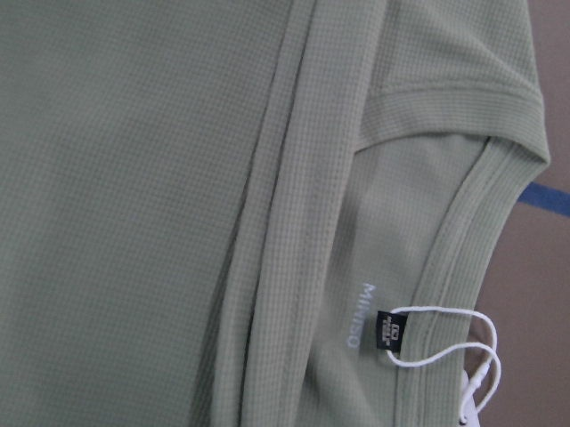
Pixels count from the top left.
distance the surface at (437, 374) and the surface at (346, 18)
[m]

Around 0.148 metres

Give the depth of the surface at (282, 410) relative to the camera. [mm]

Around 157 millimetres

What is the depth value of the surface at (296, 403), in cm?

Around 15.8 centimetres

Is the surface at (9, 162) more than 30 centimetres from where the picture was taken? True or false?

False

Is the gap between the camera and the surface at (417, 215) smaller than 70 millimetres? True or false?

False

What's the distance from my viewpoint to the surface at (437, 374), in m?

Around 0.164 metres

